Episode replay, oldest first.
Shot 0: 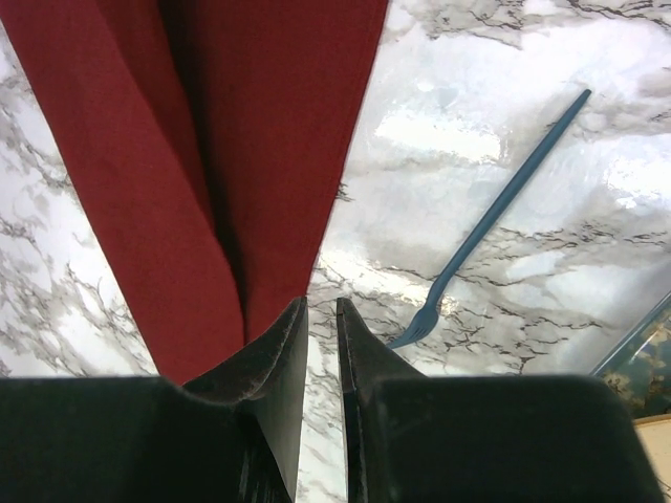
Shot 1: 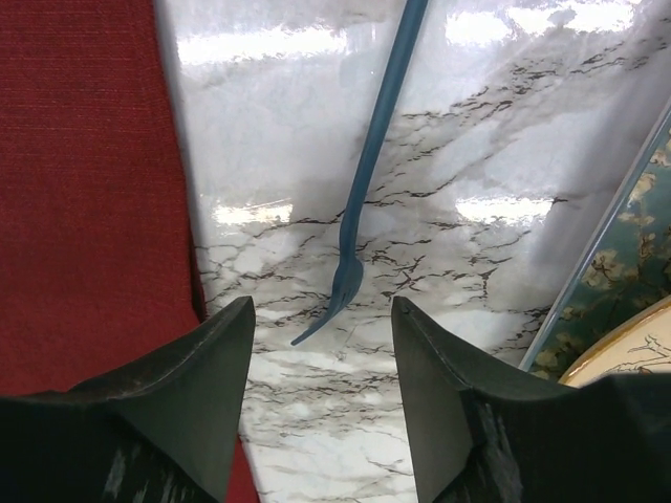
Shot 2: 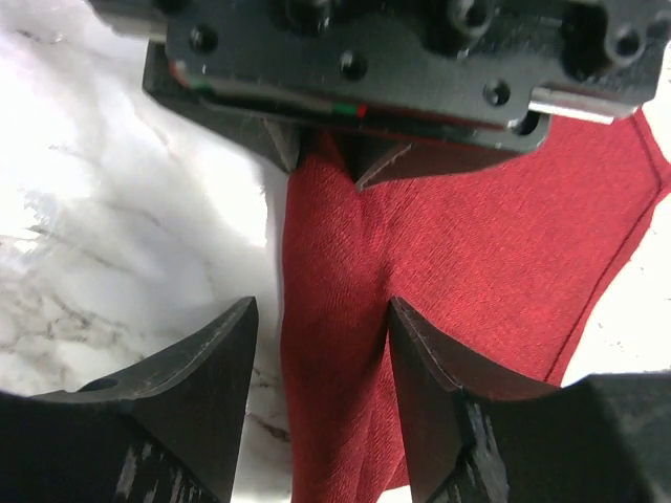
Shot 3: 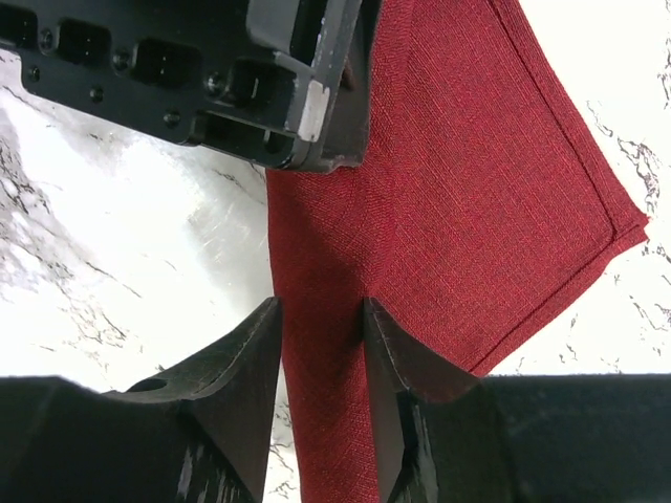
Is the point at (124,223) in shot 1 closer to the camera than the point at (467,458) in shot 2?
No.
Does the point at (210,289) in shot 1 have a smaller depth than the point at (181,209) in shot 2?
No.
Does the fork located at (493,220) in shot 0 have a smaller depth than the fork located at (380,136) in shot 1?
No.
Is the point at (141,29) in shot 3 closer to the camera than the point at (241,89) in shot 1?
Yes.
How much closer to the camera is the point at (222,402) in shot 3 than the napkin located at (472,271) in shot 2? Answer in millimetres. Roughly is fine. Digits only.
123
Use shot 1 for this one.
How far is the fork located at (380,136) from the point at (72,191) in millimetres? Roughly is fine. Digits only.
134
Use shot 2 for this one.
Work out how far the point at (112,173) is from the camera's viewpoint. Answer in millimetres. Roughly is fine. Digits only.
127
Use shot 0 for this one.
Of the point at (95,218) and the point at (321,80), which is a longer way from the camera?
point at (95,218)
